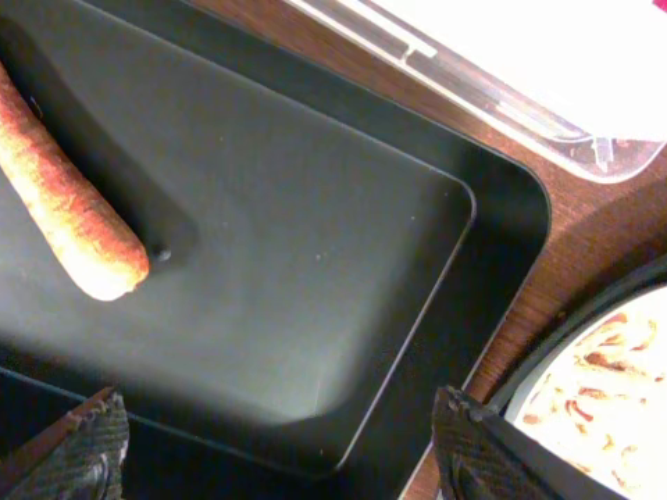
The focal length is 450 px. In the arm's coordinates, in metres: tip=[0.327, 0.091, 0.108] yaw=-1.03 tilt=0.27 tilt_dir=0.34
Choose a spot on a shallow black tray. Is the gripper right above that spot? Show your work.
Shallow black tray: pixel (253, 278)
Spot straight below the gripper: (269, 275)
Gap right in the image ≈ -0.008 m
Gap up in the image ≈ -0.001 m
Image right, in the arm's axes = (cos(yaw), sin(yaw)) = (cos(-1.03), sin(-1.03)) = (0.515, -0.857)
Image up, in the arm's axes = (-sin(yaw), cos(yaw)) = (0.857, 0.515)
Move = gap right × image right + gap up × image up = -0.008 × (0.515, -0.857) + (-0.001) × (0.857, 0.515) = (-0.005, 0.006) m
Target = tip + move = (0.327, 0.091) + (-0.005, 0.006) = (0.322, 0.097) m
Length of the move = √((-0.005)² + 0.006²) = 0.008 m
Lined up (within 0.02 m)? 0.008 < 0.02, so yes
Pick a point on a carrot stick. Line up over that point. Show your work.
Carrot stick: pixel (39, 175)
Spot straight below the gripper: (269, 275)
Gap right in the image ≈ -0.093 m
Gap up in the image ≈ 0.045 m
Image right, in the arm's axes = (cos(yaw), sin(yaw)) = (cos(-1.03), sin(-1.03)) = (0.515, -0.857)
Image up, in the arm's axes = (-sin(yaw), cos(yaw)) = (0.857, 0.515)
Move = gap right × image right + gap up × image up = -0.093 × (0.515, -0.857) + 0.045 × (0.857, 0.515) = (-0.009, 0.103) m
Target = tip + move = (0.327, 0.091) + (-0.009, 0.103) = (0.318, 0.194) m
Length of the move = √((-0.009)² + 0.103²) = 0.103 m
Lined up before moving (within 0.02 m)? 0.103 ≥ 0.02, so no
